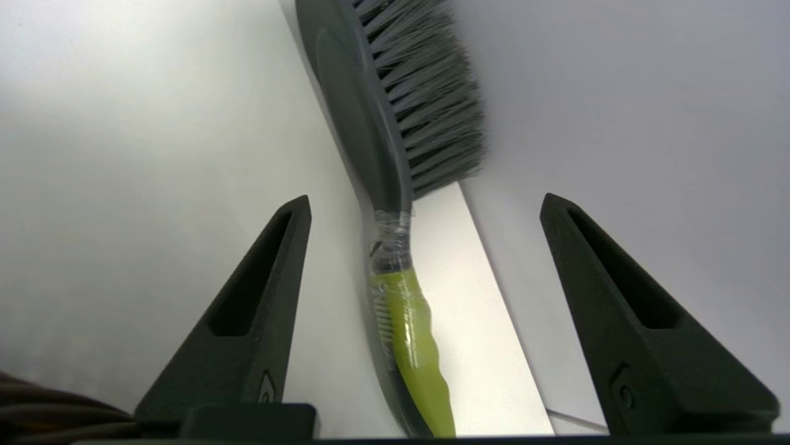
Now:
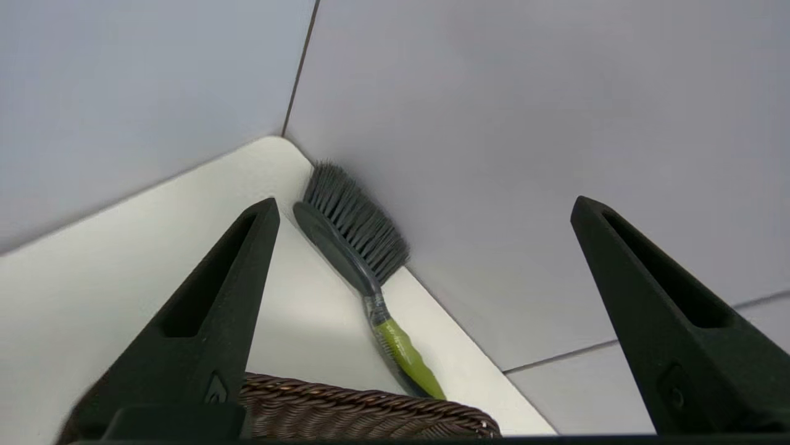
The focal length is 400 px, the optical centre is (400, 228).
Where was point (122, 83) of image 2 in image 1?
out of view
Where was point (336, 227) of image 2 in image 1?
[369, 49]
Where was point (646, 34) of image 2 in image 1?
out of view
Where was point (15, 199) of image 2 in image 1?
out of view
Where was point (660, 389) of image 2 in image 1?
on the gripper
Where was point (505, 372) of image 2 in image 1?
[549, 412]
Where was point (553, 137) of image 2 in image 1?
out of view
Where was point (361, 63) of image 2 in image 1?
out of view
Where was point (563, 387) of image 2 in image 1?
out of view
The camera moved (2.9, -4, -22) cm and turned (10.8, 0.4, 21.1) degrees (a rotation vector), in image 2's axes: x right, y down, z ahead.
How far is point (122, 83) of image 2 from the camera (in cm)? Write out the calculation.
Match in image 1: out of view, so can't triangulate
Estimated depth ≈ 29.1 cm
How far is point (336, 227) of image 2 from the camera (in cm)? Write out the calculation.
Match in image 1: (369, 49)
Lens distortion: small
Corrected for the turn = (369, 49) rotated by (-10.8, -0.4, -21.1) degrees = (323, 153)
Disparity in y = 153 - 227 = -74 px
Pixels from centre = 153 - 228 = -75 px
Depth = (focal length · move down - pixels from centre · move ahead) / disparity = (400 · (-4) - (-75) · (-22)) / (-74) = (-1600 - 1650) / (-74) = -3250 / (-74) = 43.9 cm
